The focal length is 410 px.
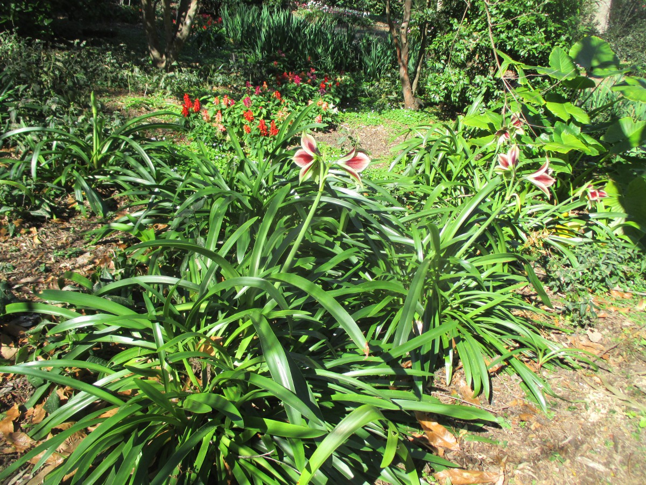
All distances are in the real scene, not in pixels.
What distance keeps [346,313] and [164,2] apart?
5.85 metres

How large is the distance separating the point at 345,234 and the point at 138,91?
4.40 metres

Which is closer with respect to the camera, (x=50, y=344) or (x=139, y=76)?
(x=50, y=344)

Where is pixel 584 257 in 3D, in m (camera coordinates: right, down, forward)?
(2.03, 0.12, 3.22)

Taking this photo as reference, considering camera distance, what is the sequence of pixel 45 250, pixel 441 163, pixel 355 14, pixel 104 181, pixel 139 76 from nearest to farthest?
1. pixel 45 250
2. pixel 104 181
3. pixel 441 163
4. pixel 139 76
5. pixel 355 14

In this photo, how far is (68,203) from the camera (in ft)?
10.2

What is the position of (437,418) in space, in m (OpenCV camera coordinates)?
(0.56, 0.86, 2.04)

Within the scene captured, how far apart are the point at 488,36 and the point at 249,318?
18.4ft

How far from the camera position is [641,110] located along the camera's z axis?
4840 mm

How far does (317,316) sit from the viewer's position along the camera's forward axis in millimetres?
1927

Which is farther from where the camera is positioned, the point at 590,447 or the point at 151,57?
the point at 151,57

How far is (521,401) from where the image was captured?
2.20 meters

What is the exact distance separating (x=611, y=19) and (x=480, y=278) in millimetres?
17924

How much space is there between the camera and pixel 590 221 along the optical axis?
3.59m

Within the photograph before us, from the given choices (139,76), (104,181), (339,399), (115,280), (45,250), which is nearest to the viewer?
(339,399)

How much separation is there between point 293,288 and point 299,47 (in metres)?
6.51

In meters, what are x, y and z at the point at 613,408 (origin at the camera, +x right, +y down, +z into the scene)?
(1.56, 0.89, 2.22)

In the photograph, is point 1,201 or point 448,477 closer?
point 448,477

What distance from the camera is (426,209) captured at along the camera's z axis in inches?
114

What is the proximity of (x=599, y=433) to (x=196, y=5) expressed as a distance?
654 centimetres

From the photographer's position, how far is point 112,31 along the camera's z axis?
7980 millimetres

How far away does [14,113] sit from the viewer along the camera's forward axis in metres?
3.50

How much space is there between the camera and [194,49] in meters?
8.20
